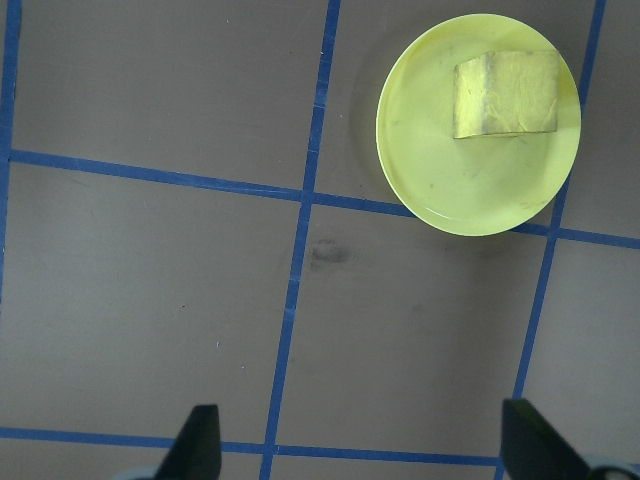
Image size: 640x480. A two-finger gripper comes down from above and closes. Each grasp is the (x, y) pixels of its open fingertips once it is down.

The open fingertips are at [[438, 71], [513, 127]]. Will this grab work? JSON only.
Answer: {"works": false, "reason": "finger_hits_object"}

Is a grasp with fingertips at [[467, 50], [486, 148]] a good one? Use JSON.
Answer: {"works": true}

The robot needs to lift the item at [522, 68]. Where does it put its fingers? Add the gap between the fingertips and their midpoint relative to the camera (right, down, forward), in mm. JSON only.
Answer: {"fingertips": [[502, 150], [507, 42]], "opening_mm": 85, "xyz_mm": [148, -116, 377]}

